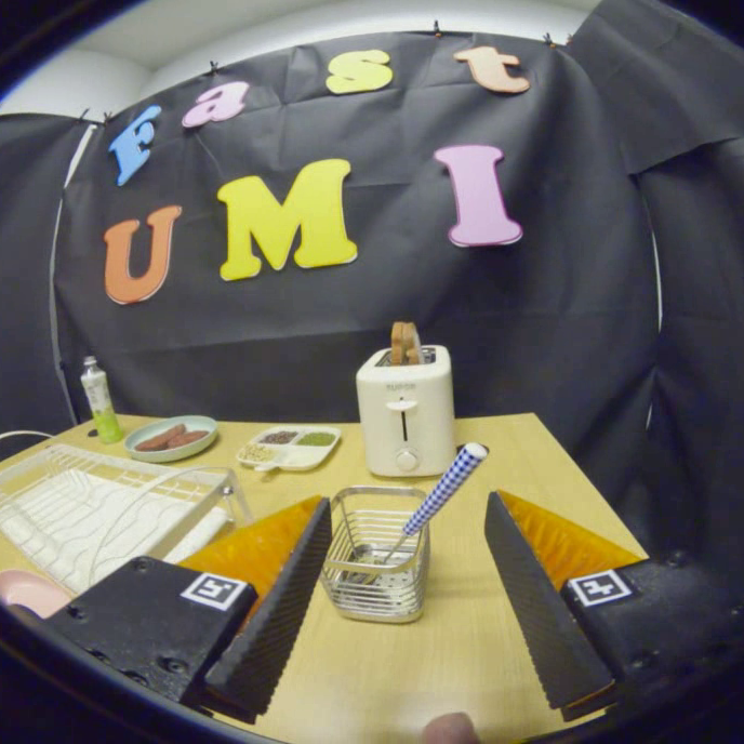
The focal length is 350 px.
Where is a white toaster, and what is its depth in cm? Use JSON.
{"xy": [402, 390], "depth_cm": 41.3}
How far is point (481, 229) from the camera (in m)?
0.70
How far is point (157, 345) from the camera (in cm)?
74.8
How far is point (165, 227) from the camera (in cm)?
70.0
